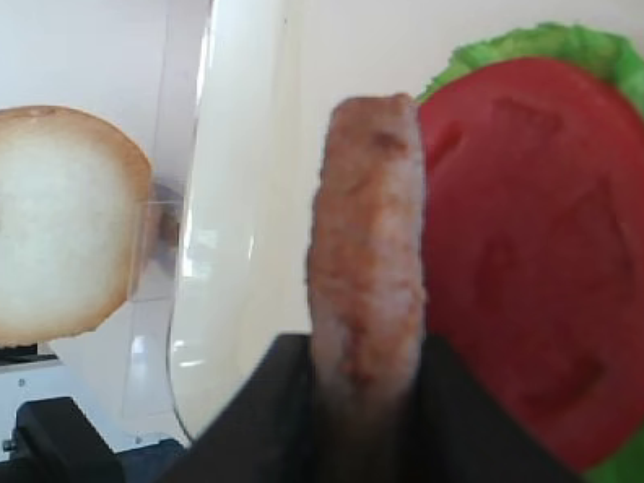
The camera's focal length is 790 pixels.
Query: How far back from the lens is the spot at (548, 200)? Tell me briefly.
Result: Close to 15.1 centimeters.
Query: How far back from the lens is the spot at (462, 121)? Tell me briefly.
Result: Close to 16.6 centimeters.
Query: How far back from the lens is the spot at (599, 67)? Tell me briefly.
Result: Close to 14.8 centimeters.
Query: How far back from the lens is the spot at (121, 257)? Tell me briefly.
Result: Close to 32.9 centimeters.
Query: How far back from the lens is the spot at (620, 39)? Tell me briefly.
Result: Close to 14.8 centimeters.
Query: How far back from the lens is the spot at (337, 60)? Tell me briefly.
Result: Close to 24.7 centimeters.
